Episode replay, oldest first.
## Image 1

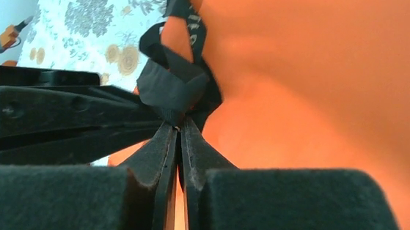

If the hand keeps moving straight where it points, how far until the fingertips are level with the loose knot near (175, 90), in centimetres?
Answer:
1.7
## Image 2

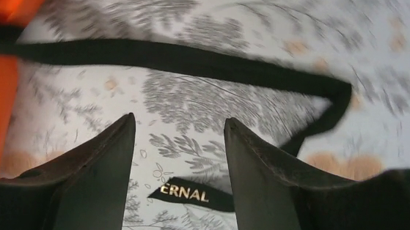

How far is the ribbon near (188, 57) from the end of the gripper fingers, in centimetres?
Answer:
10.3
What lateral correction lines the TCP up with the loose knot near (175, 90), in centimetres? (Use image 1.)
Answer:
0.2 to the left
